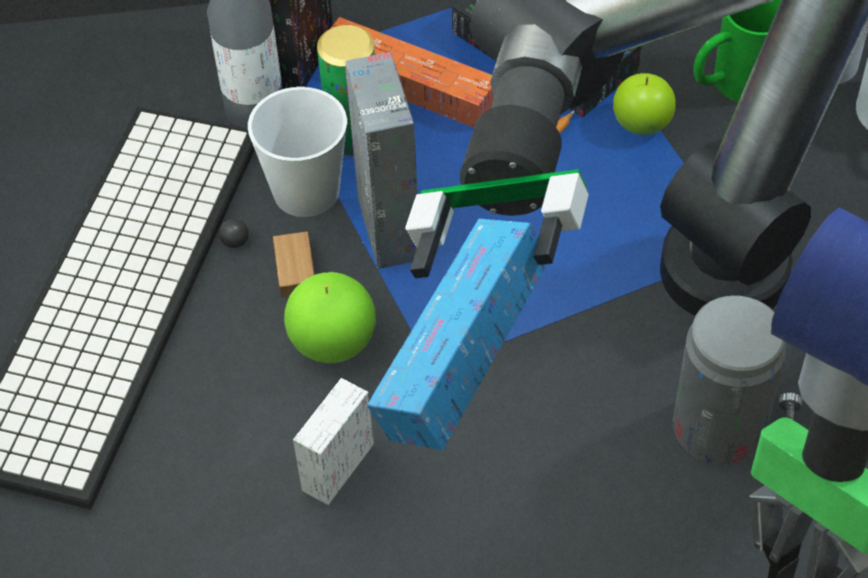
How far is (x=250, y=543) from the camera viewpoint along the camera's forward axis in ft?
4.60

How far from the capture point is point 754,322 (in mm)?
1344

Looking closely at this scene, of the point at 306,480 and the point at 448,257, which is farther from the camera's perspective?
the point at 448,257

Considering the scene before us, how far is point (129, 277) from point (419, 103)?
1.136ft

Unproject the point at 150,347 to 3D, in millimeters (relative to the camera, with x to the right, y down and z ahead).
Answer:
(-254, 52, 1507)

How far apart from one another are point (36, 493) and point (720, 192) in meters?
0.64

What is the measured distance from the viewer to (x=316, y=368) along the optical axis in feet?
4.94

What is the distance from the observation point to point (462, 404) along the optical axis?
1162 millimetres

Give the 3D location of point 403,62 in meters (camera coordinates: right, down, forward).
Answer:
(-0.030, -0.226, 1.677)

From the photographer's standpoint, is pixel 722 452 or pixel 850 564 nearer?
pixel 850 564

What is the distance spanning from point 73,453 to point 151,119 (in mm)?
385

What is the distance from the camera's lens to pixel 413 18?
1.77 meters

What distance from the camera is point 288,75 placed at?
168.5cm

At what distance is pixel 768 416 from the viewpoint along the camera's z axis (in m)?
1.41

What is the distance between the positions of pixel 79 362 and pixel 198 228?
178 millimetres

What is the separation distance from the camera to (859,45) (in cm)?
166.2
